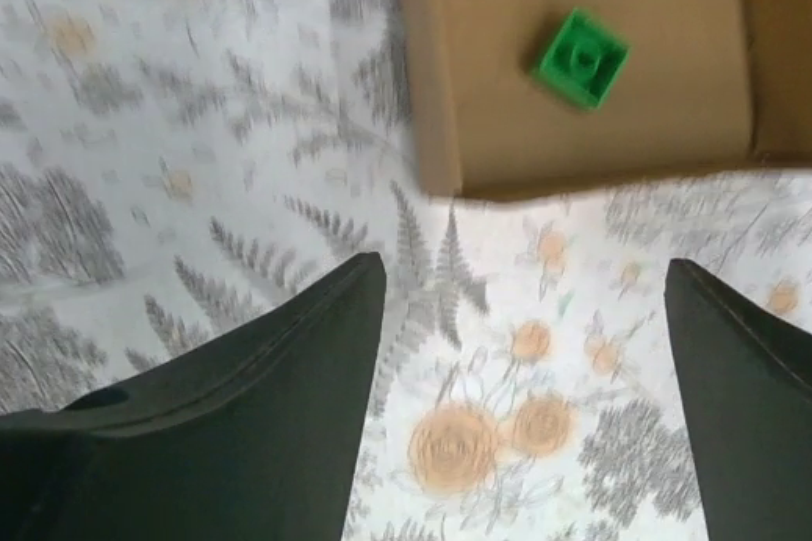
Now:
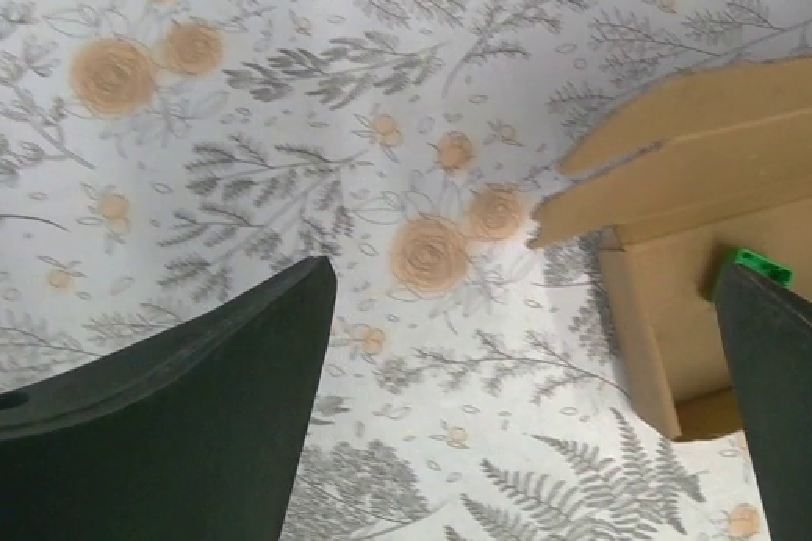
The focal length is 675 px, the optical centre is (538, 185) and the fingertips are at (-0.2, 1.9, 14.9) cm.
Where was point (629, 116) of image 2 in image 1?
out of view
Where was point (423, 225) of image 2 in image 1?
out of view
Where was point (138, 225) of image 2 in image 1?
out of view
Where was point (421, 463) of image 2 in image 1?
[122, 210]
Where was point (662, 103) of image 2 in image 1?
out of view
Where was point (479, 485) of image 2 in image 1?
[201, 250]
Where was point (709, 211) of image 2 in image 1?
out of view
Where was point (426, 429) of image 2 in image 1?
[136, 166]
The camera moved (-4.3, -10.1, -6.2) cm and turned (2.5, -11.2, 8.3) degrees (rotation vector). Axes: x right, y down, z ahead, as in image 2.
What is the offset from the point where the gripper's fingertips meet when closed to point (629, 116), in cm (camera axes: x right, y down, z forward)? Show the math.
Same point in image 1: out of view, so can't triangulate
Depth ≈ 19.6 cm
Right of the camera = (x - centre x) * depth / focal length = (629 - 538) * 19.6 / 675 = 2.6 cm
Down from the camera = (y - centre y) * depth / focal length = (116 - 185) * 19.6 / 675 = -2.0 cm
Offset = (right, down, depth) - fingertips = (2.6, -2.0, 19.6) - (-0.2, 1.9, 14.9) = (2.8, -3.9, 4.7) cm
Is that point where the fingertips would close? no
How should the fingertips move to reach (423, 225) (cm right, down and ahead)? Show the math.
Same point in image 1: out of view, so can't triangulate
Depth ≈ 35.0 cm
Right of the camera = (x - centre x) * depth / focal length = (423 - 538) * 35.0 / 675 = -6.0 cm
Down from the camera = (y - centre y) * depth / focal length = (225 - 185) * 35.0 / 675 = 2.1 cm
Offset = (right, down, depth) - fingertips = (-6.0, 2.1, 35.0) - (-0.2, 1.9, 14.9) = (-5.8, 0.2, 20.1) cm
Is that point where the fingertips would close? no
